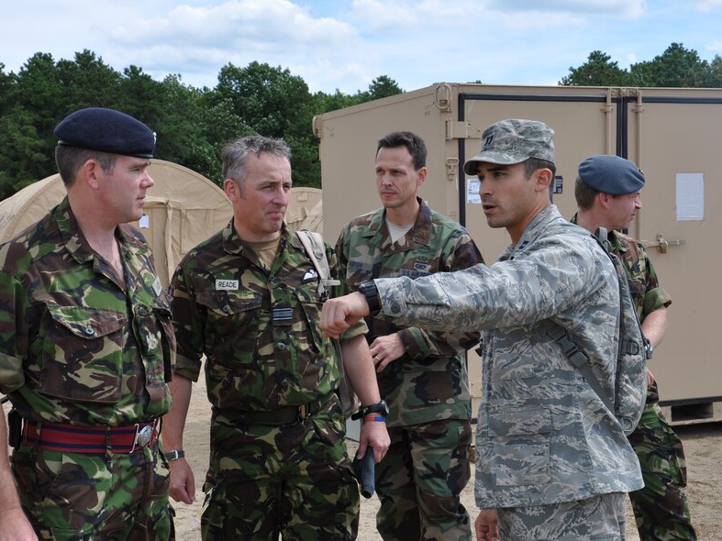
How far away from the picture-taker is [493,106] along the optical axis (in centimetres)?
611

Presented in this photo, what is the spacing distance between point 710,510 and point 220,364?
145 inches

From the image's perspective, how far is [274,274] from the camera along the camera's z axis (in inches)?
130

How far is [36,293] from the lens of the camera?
8.15 feet

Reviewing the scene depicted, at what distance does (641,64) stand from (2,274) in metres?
56.2

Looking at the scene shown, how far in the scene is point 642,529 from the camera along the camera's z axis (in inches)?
155

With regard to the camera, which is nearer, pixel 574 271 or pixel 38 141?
pixel 574 271

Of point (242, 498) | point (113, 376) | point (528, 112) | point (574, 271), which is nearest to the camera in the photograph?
point (574, 271)

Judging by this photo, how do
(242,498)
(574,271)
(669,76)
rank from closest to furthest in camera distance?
(574,271) < (242,498) < (669,76)

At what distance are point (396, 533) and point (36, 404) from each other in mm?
1921

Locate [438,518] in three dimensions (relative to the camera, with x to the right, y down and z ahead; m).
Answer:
(0.34, 1.08, 3.63)

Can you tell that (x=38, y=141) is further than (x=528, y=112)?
Yes

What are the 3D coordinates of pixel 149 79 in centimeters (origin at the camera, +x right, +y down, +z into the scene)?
(-925, -835, 3666)

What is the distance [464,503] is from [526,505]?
10.8 ft

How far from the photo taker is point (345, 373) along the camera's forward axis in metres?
3.43

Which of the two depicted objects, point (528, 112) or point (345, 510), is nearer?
point (345, 510)

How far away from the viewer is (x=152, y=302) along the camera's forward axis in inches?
113

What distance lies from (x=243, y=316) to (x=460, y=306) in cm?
139

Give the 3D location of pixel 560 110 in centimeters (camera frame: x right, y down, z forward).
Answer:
(150, -120, 626)

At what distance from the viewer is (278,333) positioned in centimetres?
322

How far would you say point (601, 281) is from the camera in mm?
2268

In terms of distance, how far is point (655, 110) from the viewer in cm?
652

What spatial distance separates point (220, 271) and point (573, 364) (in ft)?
4.95
